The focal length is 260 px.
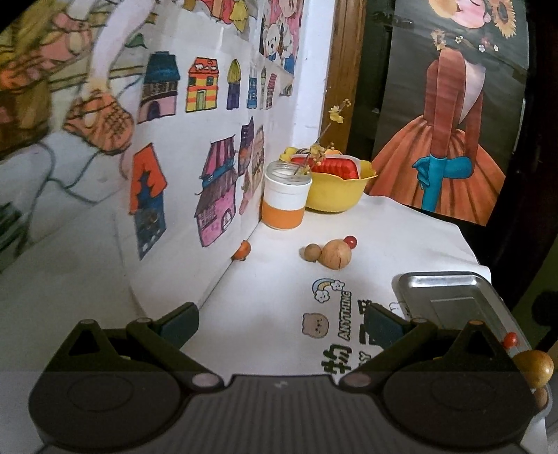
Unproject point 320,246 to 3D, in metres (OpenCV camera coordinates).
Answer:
(0.067, 0.005, 0.438)

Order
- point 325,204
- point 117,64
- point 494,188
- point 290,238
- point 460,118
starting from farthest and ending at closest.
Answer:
point 494,188
point 460,118
point 325,204
point 290,238
point 117,64

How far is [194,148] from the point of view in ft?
0.64

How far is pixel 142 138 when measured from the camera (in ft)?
0.45

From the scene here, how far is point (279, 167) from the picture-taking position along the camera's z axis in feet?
1.45

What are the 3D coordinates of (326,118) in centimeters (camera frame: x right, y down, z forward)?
(11.6, -31.8, 59.9)

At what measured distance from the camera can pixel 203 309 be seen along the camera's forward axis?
0.940 feet

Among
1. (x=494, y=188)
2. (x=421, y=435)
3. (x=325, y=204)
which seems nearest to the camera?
(x=421, y=435)

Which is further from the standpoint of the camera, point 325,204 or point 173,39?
point 325,204

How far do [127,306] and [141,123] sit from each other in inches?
5.00

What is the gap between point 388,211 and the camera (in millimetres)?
596

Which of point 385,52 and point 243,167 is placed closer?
point 243,167

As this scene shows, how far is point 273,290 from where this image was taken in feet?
1.09

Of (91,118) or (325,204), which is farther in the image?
(325,204)

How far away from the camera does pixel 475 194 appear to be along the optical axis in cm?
79.5

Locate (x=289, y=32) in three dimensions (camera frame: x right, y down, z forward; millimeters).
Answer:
(16, -389, 362)

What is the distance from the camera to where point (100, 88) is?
3.62 inches

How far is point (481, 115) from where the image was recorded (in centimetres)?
63.4

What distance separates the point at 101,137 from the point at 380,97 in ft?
2.78

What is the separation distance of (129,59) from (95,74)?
26 mm

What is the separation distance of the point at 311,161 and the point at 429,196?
64.4cm

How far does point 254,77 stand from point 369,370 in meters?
0.33

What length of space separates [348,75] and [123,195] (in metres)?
0.61
